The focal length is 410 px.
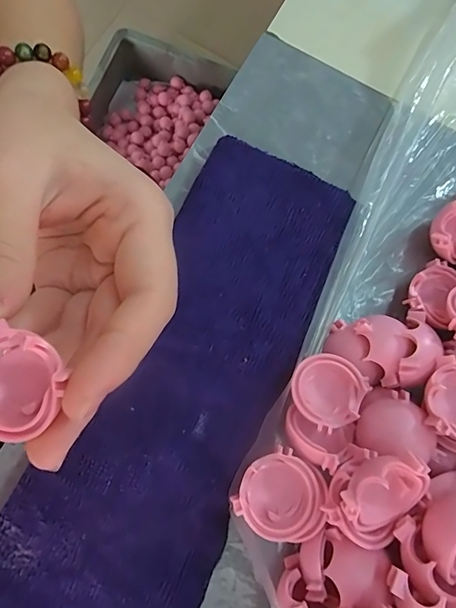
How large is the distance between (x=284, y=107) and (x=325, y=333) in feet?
0.38

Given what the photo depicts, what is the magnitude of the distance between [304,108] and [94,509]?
20.8cm

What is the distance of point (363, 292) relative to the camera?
19.4 cm

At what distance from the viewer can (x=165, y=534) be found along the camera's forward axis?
160 millimetres

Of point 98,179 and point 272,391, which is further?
point 272,391

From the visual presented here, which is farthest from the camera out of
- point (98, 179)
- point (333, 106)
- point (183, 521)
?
point (333, 106)

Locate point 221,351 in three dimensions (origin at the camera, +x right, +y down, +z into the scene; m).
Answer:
(-0.003, 0.020, 0.177)

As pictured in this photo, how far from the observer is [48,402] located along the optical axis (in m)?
0.11

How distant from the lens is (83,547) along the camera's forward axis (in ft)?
0.52

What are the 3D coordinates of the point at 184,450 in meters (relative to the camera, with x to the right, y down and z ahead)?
(-0.018, 0.059, 0.167)

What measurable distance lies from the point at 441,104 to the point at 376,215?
0.07 meters

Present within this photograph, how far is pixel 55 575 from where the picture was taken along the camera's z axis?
0.16 metres

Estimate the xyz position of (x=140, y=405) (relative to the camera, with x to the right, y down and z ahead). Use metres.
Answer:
(-0.036, 0.042, 0.171)

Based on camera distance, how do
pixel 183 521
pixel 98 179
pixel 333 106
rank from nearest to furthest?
pixel 98 179, pixel 183 521, pixel 333 106

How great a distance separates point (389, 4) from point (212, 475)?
25.8cm

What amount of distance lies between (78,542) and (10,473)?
40 mm

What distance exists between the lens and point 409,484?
145 mm

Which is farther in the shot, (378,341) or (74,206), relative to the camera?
(378,341)

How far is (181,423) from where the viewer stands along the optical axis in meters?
0.17

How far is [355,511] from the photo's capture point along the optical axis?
0.442 ft

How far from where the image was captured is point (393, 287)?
0.638ft

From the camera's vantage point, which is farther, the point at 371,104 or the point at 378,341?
the point at 371,104

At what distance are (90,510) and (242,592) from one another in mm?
70
